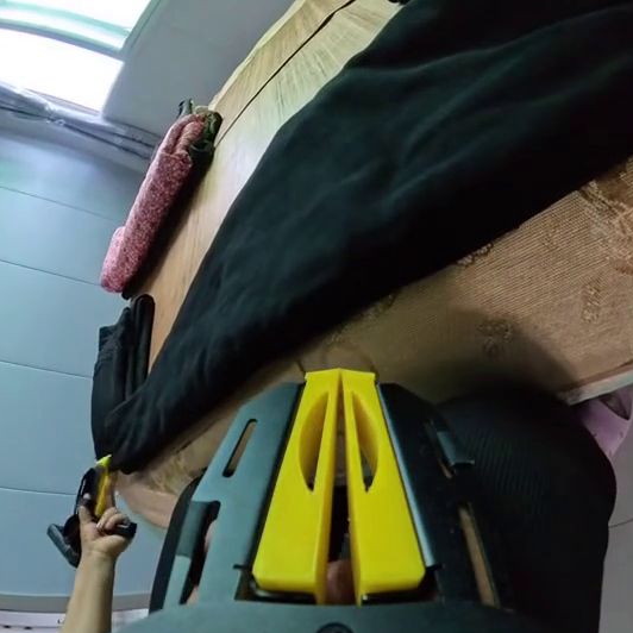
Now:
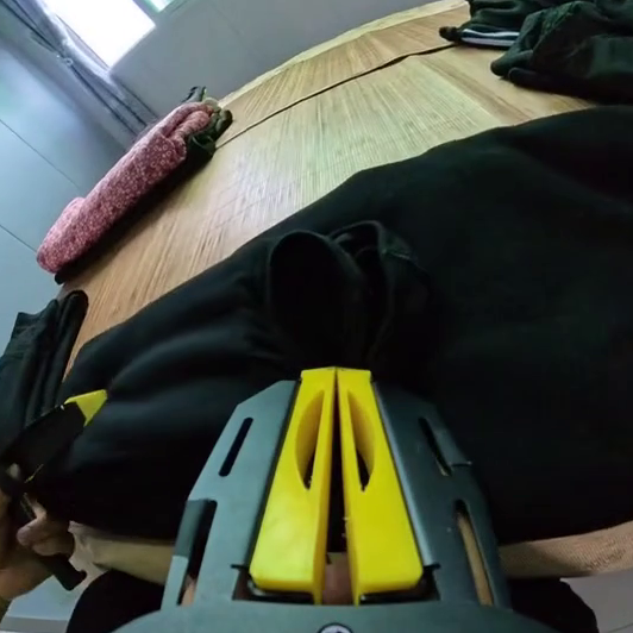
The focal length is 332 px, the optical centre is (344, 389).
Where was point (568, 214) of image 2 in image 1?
[385, 96]
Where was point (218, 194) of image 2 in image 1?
[223, 184]
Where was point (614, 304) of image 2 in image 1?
[407, 133]
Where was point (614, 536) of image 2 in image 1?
[489, 295]
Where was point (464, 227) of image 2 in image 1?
[327, 138]
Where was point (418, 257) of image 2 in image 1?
[305, 168]
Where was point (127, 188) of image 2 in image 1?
[156, 204]
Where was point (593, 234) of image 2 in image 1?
[400, 99]
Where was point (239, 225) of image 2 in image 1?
hidden
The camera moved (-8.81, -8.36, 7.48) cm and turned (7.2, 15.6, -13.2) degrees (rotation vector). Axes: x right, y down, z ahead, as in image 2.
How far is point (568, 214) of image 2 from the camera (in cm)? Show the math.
In image 1: (385, 96)
Lens distortion: too large to triangulate
Depth ≈ 12.5 cm
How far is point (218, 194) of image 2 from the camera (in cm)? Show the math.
In image 1: (223, 184)
Lens distortion: too large to triangulate
Depth ≈ 43.5 cm
